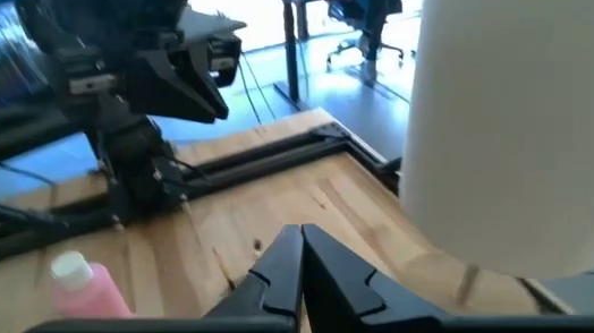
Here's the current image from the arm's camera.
Imagine someone sliding the tall white cylinder over to the pale pink bottle. Right or left, in the image?
[A] right
[B] left
[B]
So in this shot, is the tall white cylinder right or left of the white cap seen at (x=71, y=270)?
[A] left
[B] right
[B]
Would the white cap seen at (x=71, y=270) be too wide to fit between fingers spread 3.3 inches apart?
[A] No
[B] Yes
[A]
When the tall white cylinder is moved to the pale pink bottle, is the motion up or down in the image?
[A] up
[B] down
[B]
Tell me whether the tall white cylinder needs to go down or up in the image to reach the white cap seen at (x=71, y=270).
[A] down
[B] up
[A]
